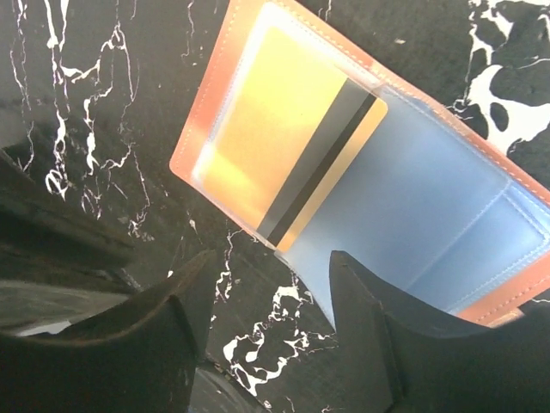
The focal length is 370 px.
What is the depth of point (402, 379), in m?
0.06
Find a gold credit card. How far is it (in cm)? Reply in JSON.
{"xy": [302, 115], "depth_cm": 15.4}
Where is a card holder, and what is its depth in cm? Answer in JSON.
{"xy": [419, 201], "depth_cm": 14.3}
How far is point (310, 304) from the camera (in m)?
0.20
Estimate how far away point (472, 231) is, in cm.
13.7
